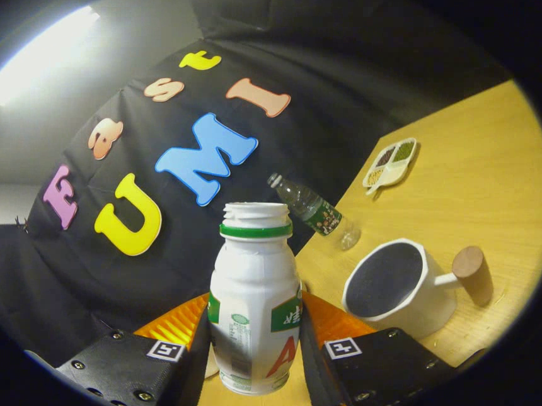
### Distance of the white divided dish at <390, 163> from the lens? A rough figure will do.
Approx. 0.44 m.

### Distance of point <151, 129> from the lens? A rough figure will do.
Approx. 0.74 m.

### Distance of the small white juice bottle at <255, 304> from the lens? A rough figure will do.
Approx. 0.09 m.

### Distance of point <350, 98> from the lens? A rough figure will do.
Approx. 0.76 m.

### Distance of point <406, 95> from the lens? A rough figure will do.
Approx. 0.60 m.

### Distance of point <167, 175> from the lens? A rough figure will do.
Approx. 0.72 m.

